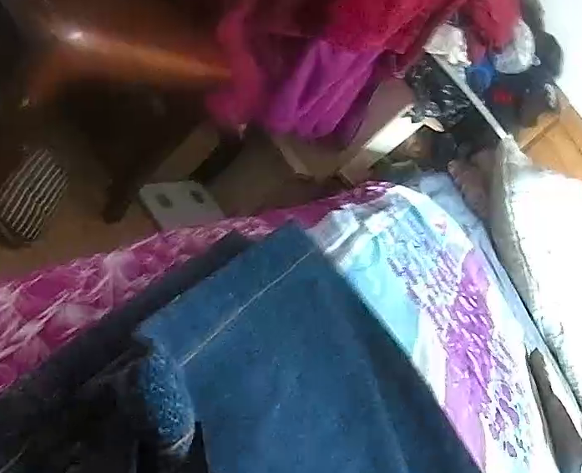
From the camera's viewpoint, is the spot at pixel [4, 332] closer in than the spot at pixel [475, 378]?
Yep.

Camera distance of the spot at pixel [58, 288]?
Roughly 14.7 cm.

is the spot at pixel [382, 368] behind the spot at pixel [523, 429] depth-wise
Nope.

Which is nearest the camera out of the spot at pixel [489, 232] and the spot at pixel [15, 123]?
The spot at pixel [15, 123].

need distance the spot at pixel [382, 368] to the spot at pixel [58, 288]
Roughly 13.3 cm.

